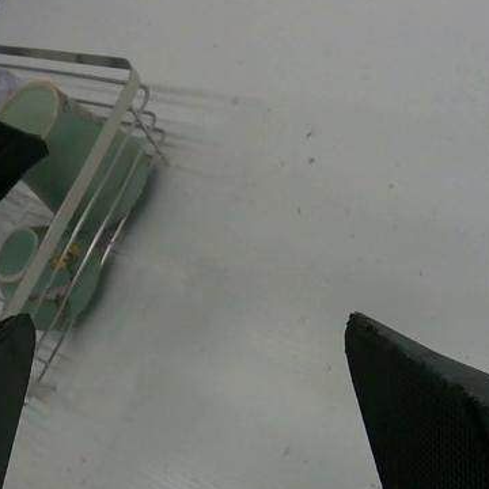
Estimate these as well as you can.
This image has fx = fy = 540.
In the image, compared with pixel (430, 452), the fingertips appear higher.
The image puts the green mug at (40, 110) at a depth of 0.410 metres.
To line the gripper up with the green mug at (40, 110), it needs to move 0.116 metres left.
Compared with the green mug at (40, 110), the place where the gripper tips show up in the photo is lower.
